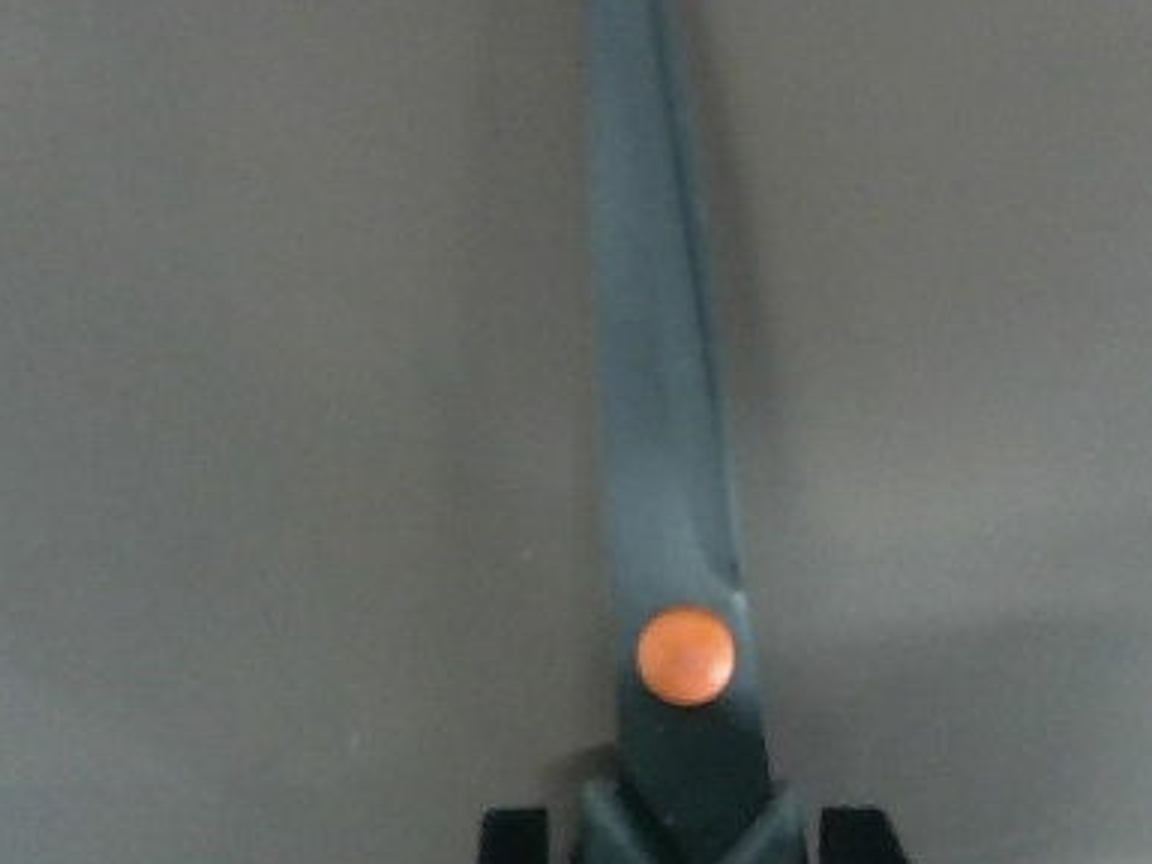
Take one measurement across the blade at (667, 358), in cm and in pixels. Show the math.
Actual span ≈ 1.2 cm
Endpoints: (599, 367), (712, 353)
Span in the image = √((712 − 599)² + (367 − 353)²) = 114 px
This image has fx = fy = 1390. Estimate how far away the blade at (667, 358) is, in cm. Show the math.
Depth = focal length × actual span ÷ span in the image = 1390 × 1.2 ÷ 114 = 14.6 cm
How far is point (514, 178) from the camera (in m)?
0.15
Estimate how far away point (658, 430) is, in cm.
14.4
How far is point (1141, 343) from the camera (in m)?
0.15
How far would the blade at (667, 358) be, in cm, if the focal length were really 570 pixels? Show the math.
Depth = focal length × actual span ÷ span in the image = 570 × 1.2 ÷ 114 = 6.0 cm
